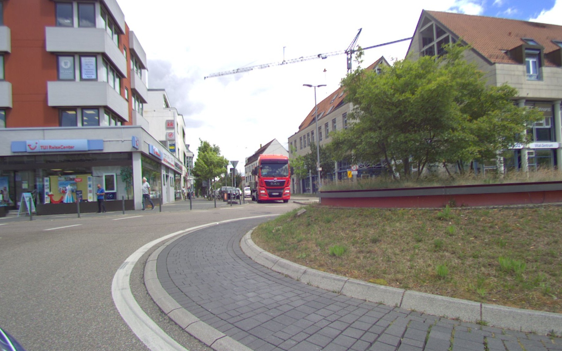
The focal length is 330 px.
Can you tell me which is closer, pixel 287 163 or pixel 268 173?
pixel 287 163

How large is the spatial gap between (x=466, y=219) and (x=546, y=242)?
121 centimetres

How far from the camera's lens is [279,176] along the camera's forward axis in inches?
991

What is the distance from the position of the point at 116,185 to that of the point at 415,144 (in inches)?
719

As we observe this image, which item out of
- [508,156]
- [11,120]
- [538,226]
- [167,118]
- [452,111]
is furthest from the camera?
[167,118]

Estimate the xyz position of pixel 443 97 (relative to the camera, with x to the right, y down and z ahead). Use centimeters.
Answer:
(331, -155, 681)

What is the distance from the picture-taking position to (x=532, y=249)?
4382 millimetres

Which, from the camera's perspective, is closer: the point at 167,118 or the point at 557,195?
the point at 557,195

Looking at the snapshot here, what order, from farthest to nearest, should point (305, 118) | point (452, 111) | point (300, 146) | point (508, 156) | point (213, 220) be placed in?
point (305, 118)
point (300, 146)
point (213, 220)
point (508, 156)
point (452, 111)

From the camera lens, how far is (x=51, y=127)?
71.3 feet

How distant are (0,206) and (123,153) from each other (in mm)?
7838

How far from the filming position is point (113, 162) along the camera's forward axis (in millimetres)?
19460

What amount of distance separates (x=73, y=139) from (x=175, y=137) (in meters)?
23.8

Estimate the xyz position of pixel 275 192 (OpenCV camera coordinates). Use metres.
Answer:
(-0.46, 1.31, 24.90)

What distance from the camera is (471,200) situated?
6.44m

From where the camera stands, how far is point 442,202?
6.57 m

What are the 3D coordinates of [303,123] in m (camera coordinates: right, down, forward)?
(4.27, -9.61, 63.17)

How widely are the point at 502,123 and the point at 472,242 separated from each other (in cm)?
475

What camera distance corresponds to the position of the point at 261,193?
24913mm

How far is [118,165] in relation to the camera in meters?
19.5

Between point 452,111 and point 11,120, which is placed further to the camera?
point 11,120

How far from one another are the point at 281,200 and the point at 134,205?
34.9 ft

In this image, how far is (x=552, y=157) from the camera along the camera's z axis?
2570cm
